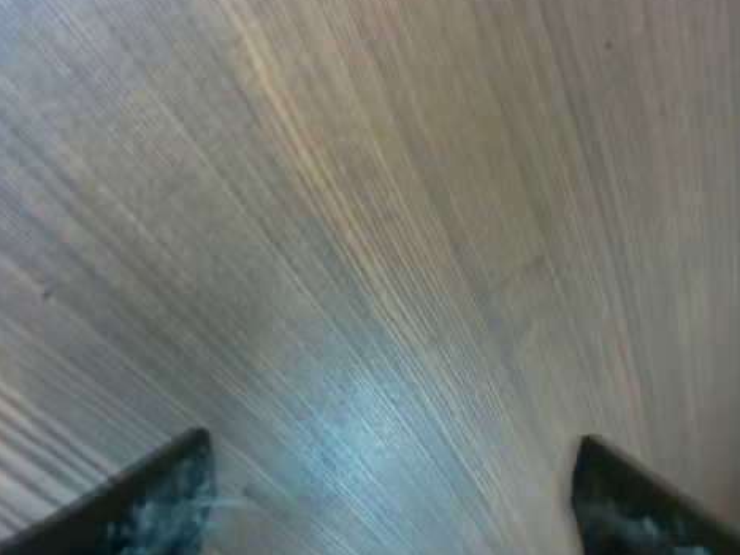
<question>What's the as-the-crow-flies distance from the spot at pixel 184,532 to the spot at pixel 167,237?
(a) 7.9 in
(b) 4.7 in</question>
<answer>b</answer>
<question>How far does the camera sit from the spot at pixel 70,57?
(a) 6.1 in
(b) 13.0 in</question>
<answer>a</answer>
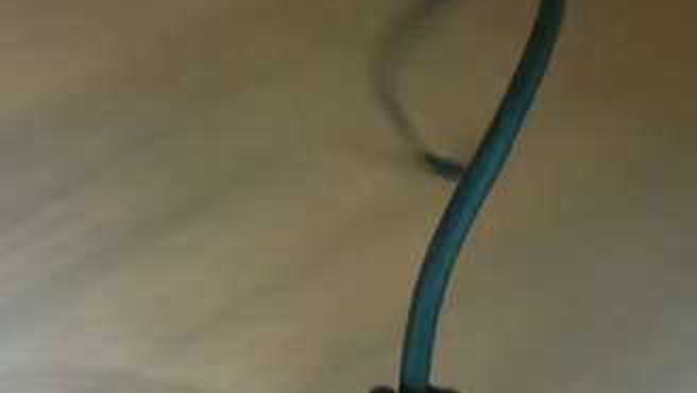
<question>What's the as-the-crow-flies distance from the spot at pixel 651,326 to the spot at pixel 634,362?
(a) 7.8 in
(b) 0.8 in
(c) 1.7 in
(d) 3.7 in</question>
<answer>b</answer>
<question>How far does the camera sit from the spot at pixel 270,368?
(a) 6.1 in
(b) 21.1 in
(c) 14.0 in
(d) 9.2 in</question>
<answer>c</answer>
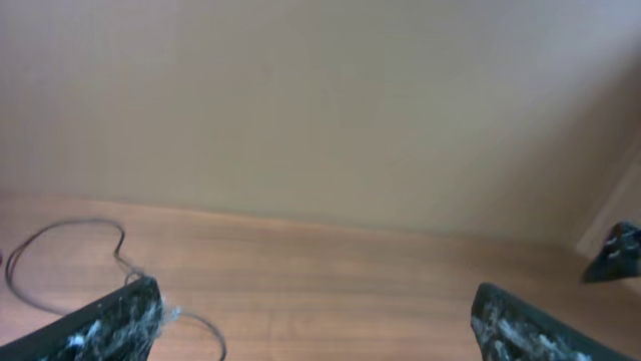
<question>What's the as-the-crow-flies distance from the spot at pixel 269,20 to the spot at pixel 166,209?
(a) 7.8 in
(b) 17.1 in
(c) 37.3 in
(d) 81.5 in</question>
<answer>b</answer>
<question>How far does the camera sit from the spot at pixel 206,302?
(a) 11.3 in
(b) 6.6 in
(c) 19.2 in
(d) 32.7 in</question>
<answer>c</answer>
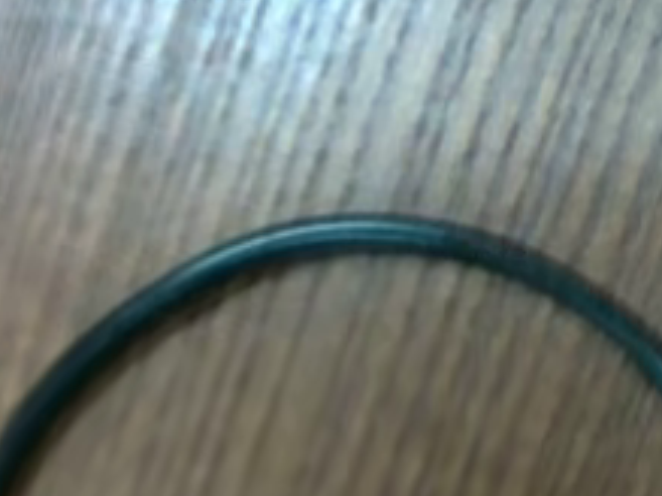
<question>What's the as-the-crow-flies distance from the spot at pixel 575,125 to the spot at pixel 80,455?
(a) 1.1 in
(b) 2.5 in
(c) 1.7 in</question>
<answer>b</answer>
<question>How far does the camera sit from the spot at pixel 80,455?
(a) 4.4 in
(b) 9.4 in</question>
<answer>a</answer>
